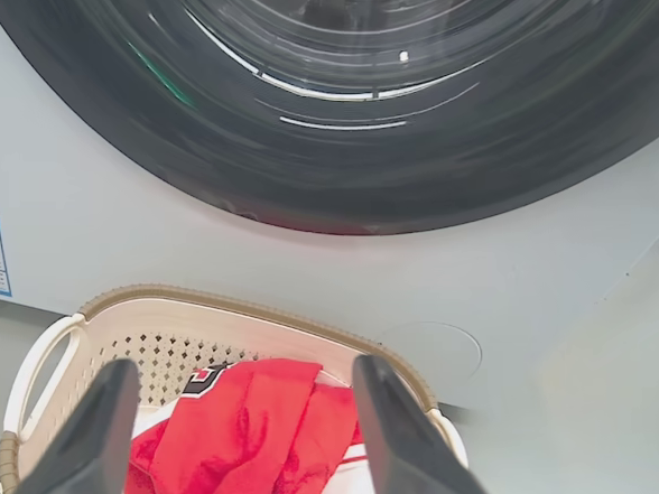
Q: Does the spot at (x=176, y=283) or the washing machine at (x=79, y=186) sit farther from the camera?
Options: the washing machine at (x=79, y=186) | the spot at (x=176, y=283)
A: the spot at (x=176, y=283)
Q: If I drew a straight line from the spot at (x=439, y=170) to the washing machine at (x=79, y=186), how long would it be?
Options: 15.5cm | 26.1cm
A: 26.1cm
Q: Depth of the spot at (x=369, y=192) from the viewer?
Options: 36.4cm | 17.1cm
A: 36.4cm
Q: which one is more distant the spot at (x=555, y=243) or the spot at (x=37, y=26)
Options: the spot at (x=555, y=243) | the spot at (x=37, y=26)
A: the spot at (x=555, y=243)
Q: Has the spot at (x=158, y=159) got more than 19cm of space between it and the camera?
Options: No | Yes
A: Yes
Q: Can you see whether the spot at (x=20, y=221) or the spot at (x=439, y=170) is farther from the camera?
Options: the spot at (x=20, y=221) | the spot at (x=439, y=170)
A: the spot at (x=20, y=221)
